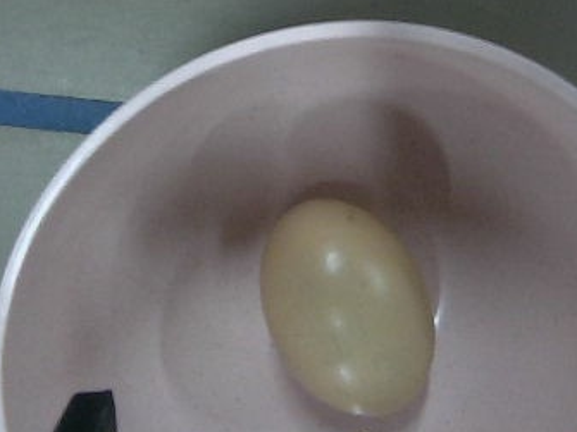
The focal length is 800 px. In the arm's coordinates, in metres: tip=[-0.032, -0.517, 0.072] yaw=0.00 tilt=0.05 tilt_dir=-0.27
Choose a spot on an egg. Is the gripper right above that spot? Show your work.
Egg: at (347, 308)
Going straight down, the gripper lands at: (336, 341)
Gap right in the image ≈ 0.003 m
Gap up in the image ≈ 0.008 m
Image right, in the arm's axes = (cos(yaw), sin(yaw)) = (cos(0.00), sin(0.00)) = (1.000, 0.000)
Image up, in the arm's axes = (-sin(yaw), cos(yaw)) = (0.000, 1.000)
Move = gap right × image right + gap up × image up = 0.003 × (1.000, 0.000) + 0.008 × (0.000, 1.000) = (0.003, 0.008) m
New position = tip + move = (-0.032, -0.517) + (0.003, 0.008) = (-0.029, -0.509) m
Distance to move = √(0.003² + 0.008²) = 0.009 m
Lined up (within 0.02 m)? 0.009 < 0.02, so yes
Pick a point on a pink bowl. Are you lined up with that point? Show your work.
Pink bowl: at (546, 233)
Going straight down, the gripper lands at: (336, 341)
Gap right in the image ≈ 0.054 m
Gap up in the image ≈ 0.024 m
Image right, in the arm's axes = (cos(yaw), sin(yaw)) = (cos(0.00), sin(0.00)) = (1.000, 0.000)
Image up, in the arm's axes = (-sin(yaw), cos(yaw)) = (0.000, 1.000)
Move = gap right × image right + gap up × image up = 0.054 × (1.000, 0.000) + 0.024 × (0.000, 1.000) = (0.054, 0.024) m
New position = tip + move = (-0.032, -0.517) + (0.054, 0.024) = (0.022, -0.493) m
Distance to move = √(0.054² + 0.024²) = 0.059 m
Lined up (within 0.02 m)? 0.059 ≥ 0.02, so no
